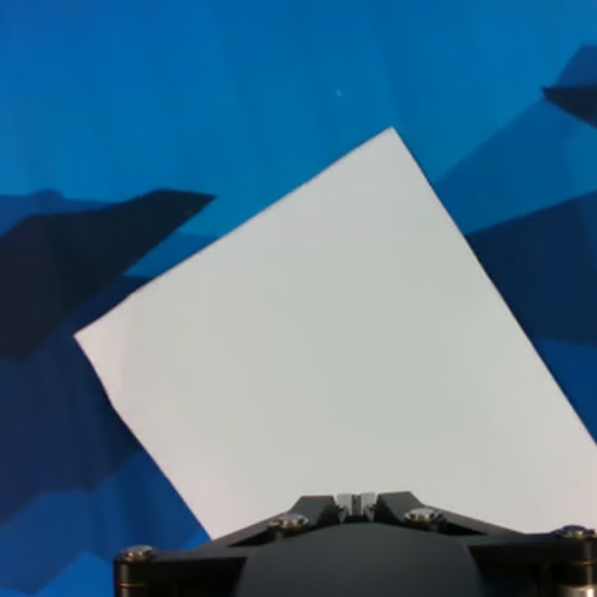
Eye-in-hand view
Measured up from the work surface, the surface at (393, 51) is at 0 mm.
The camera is 398 mm above the work surface.
